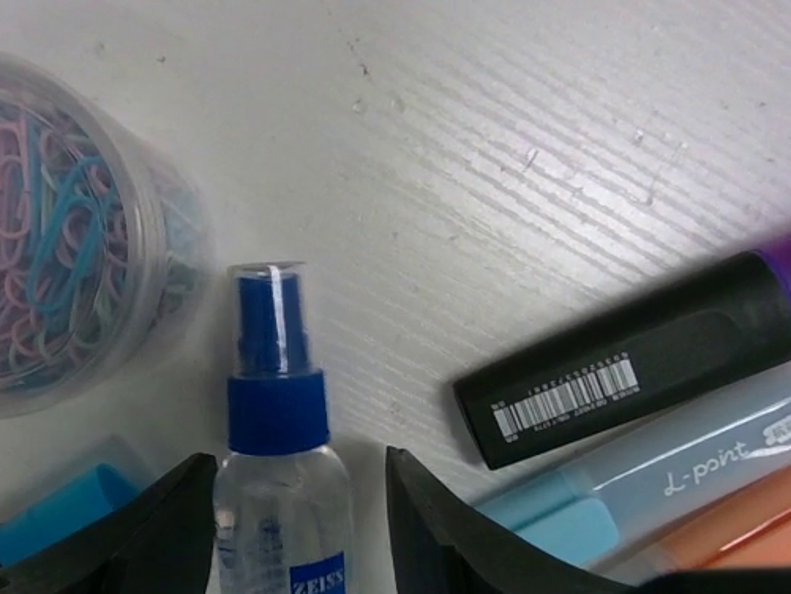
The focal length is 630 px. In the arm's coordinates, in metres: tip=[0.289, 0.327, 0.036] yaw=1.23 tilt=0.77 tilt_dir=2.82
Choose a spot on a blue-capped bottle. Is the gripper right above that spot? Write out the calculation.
Blue-capped bottle: at (283, 493)
Where the gripper would land: (301, 464)
Offset right in the picture ≈ -0.002 m
Offset up in the picture ≈ -0.002 m
Picture right, in the arm's axes = (cos(yaw), sin(yaw)) = (cos(1.23), sin(1.23)) = (0.334, 0.942)
Picture up, in the arm's axes = (-sin(yaw), cos(yaw)) = (-0.942, 0.334)
Move = offset right × picture right + offset up × picture up = -0.002 × (0.334, 0.942) + (-0.002) × (-0.942, 0.334) = (0.001, -0.003) m
New position = tip + move = (0.289, 0.327) + (0.001, -0.003) = (0.290, 0.324) m
Distance to move = √(0.001² + (-0.003)²) = 0.003 m
Lined up (within 0.02 m)? 0.003 < 0.02, so yes
